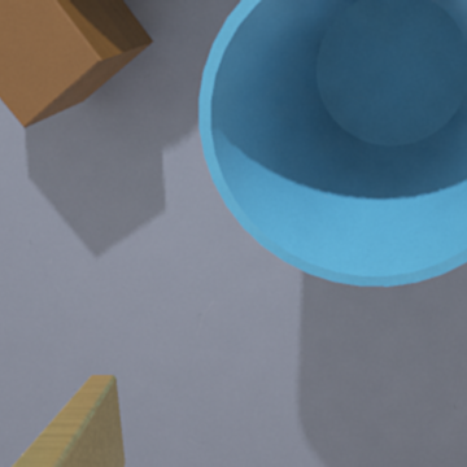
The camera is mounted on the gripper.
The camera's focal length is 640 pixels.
The lateral and vertical move bringing the gripper in line with the block located at (46, 49) is 95 millimeters left and 61 millimeters up.
Laterally, point (4, 236) lies away from the gripper tips by 149 millimeters left.
The fingertips would come level with the cup located at (375, 131) after a forward move of 130 millimeters.
